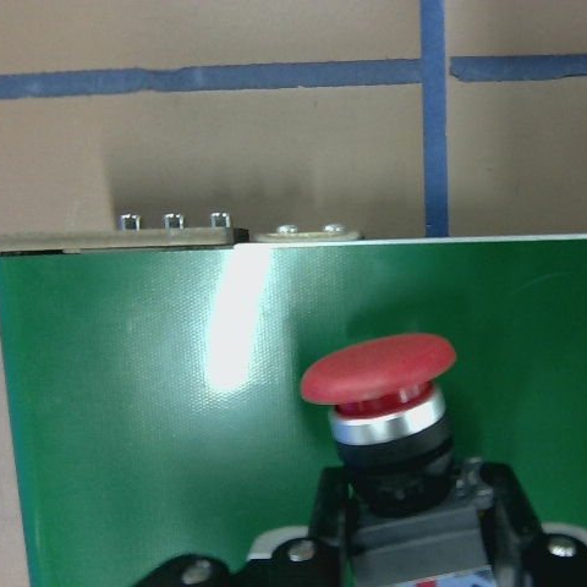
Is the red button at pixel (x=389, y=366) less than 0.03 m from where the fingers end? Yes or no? No.
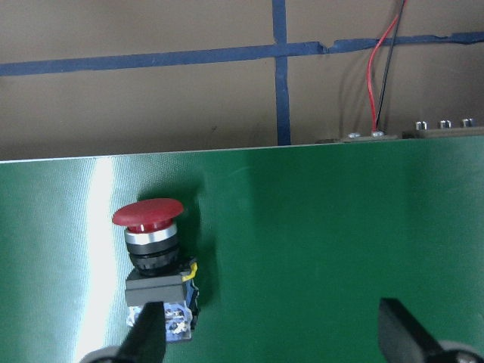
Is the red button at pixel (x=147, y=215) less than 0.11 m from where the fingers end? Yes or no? Yes.
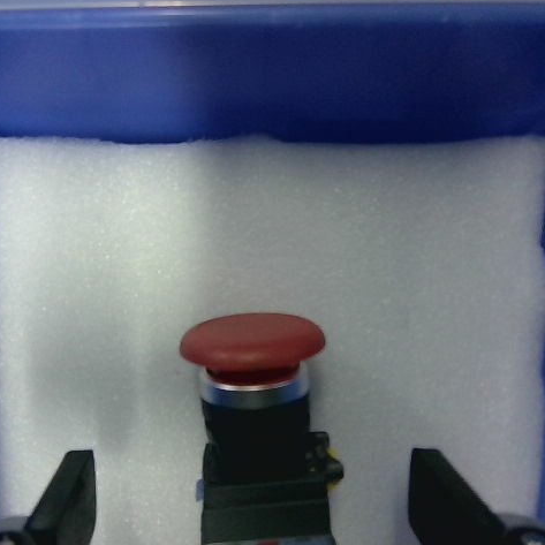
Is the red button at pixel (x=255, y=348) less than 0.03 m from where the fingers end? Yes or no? No.
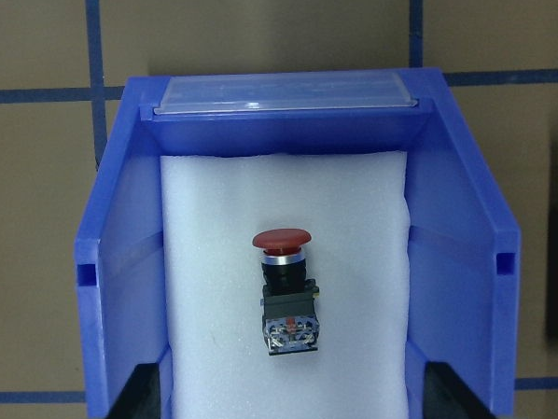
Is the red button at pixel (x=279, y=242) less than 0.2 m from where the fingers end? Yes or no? Yes.
